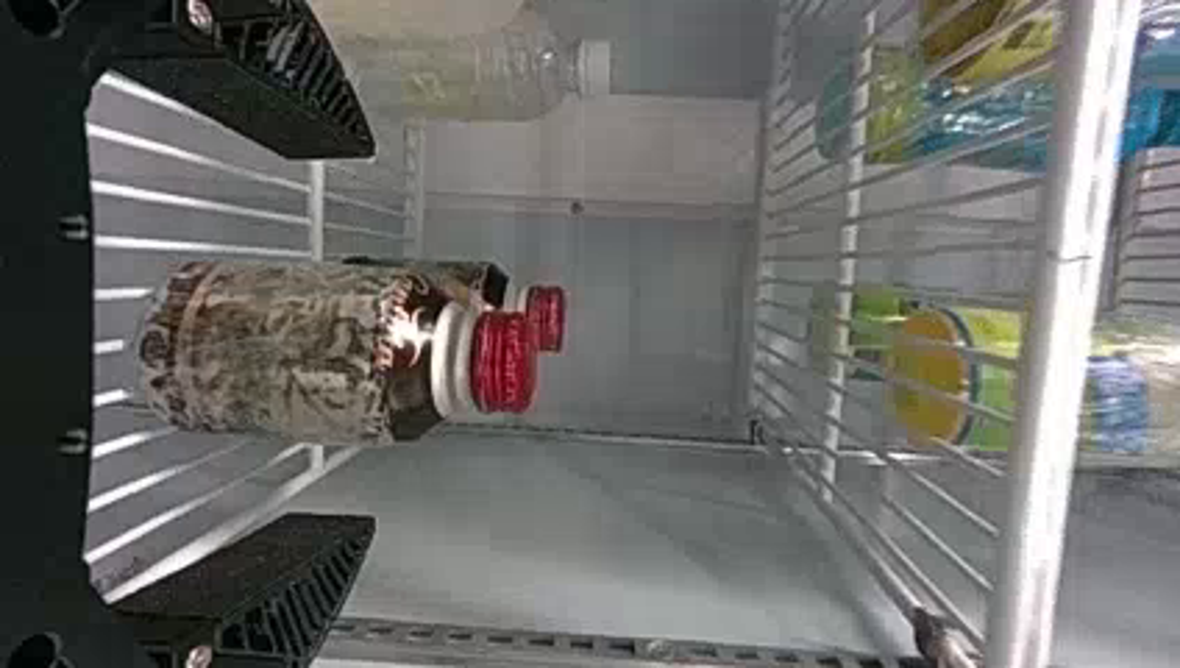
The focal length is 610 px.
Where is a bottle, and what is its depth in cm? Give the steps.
Location: (321, 354)
Edges: (140, 343), (532, 365)
Size in the image = √((532 - 140)² + (365 - 343)²) = 393 px
True size ≈ 13.1 cm
Distance = focal length · true size / size in the image = 610 · 13.1 / 393 = 20.3 cm
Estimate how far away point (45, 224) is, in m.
0.07
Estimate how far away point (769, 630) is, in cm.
22.9
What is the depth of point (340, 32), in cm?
21.6
